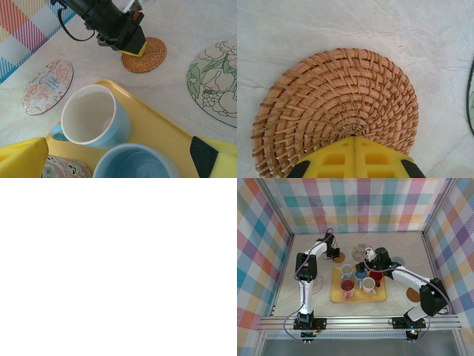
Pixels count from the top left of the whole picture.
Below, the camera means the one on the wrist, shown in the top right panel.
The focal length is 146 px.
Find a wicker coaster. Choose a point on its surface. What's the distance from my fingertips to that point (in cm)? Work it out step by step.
Where the fingertips would meet: at (354, 144), depth ≈ 9.3 cm
Wicker coaster: at (337, 107), depth ≈ 8.3 cm
Ahead = object depth - fingertip depth = 8.3 - 9.3 = -1.0 cm
Right of the fingertips ≈ -1.0 cm
Down from the fingertips ≈ -2.5 cm
Straight-line distance = √(ahead² + right² + down²) = √((-1.0)² + (-1.0)² + (-2.5)²) = 2.9 cm
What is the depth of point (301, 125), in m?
0.078
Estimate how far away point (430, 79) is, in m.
0.109
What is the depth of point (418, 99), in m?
0.109
